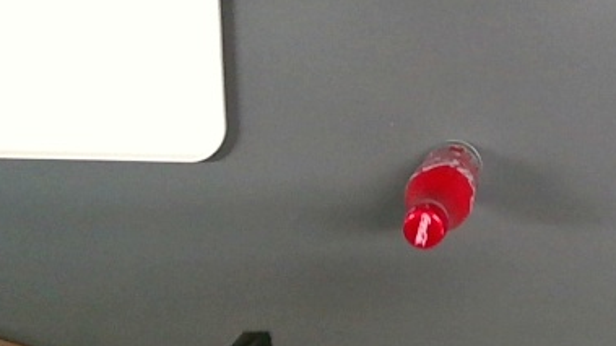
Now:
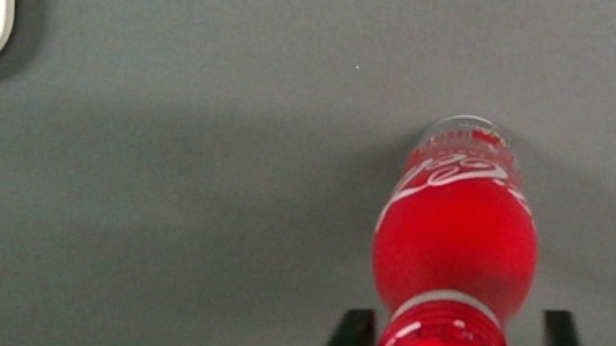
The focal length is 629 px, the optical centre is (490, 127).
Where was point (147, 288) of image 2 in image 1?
[297, 257]
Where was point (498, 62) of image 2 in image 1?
[454, 115]
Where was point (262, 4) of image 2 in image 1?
[333, 105]
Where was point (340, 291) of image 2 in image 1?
[394, 245]
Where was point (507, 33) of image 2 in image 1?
[456, 99]
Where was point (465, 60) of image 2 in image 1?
[438, 116]
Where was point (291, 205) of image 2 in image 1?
[363, 203]
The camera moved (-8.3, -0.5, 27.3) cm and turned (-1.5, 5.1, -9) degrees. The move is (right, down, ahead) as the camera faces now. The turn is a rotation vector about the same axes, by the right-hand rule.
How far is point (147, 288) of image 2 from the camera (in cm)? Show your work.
In image 1: (297, 257)
Lens distortion: small
With the camera's turn undone = (297, 257) rotated by (1.5, -5.1, 9) degrees = (218, 207)
Shift in y = 207 - 288 = -81 px
Pixels from centre = 207 - 127 = 80 px
Depth = (focal length * move down - pixels from centre * move ahead) / shift = (629 * (-0.5) - 80 * 27.3) / (-81) = (-314.5 - 2184) / (-81) = -2498.5 / (-81) = 30.8 cm
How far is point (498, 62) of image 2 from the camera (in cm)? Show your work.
In image 1: (454, 115)
Lens distortion: small
With the camera's turn undone = (454, 115) rotated by (1.5, -5.1, 9) degrees = (401, 88)
Shift in x = 401 - 498 = -97 px
Pixels from centre = 401 - 490 = -89 px
Depth = (focal length * move right - pixels from centre * move ahead) / shift = (629 * (-8.3) - (-89) * 27.3) / (-97) = (-5220.7 - (-2429.7)) / (-97) = -2791 / (-97) = 28.8 cm
